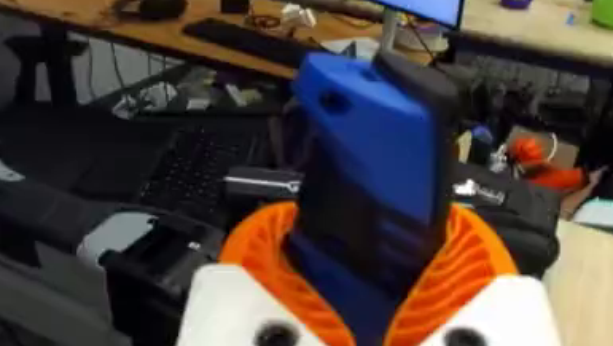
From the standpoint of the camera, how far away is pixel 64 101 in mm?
2355

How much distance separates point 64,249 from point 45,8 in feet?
5.391

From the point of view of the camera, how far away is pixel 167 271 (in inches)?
14.79

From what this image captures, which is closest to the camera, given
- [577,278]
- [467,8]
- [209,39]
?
[577,278]

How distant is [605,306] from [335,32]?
135.8cm

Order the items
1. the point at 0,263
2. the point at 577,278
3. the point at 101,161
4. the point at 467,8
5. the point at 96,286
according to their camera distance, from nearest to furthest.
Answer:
1. the point at 96,286
2. the point at 0,263
3. the point at 577,278
4. the point at 101,161
5. the point at 467,8

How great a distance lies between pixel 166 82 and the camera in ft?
10.735

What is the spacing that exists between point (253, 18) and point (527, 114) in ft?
5.134

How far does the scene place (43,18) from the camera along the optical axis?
1776mm

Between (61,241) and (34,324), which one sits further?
(34,324)

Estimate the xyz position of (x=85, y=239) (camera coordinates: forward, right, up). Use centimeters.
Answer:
(40.0, -14.6, -4.5)

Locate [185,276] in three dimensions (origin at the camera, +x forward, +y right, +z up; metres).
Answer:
(0.375, -0.076, -0.066)

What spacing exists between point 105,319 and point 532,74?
363.9 cm

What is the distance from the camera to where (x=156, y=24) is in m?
1.772

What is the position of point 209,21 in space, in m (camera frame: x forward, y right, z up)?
(1.812, -0.292, 0.461)

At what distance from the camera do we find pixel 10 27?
7.367ft

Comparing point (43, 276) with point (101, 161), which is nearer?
point (43, 276)

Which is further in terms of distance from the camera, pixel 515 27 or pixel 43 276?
pixel 515 27

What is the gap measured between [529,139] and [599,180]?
166mm

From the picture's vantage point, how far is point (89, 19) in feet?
5.798

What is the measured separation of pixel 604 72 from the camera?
201.4 cm

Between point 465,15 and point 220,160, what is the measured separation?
5.740 feet

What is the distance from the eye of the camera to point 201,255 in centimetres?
39.4
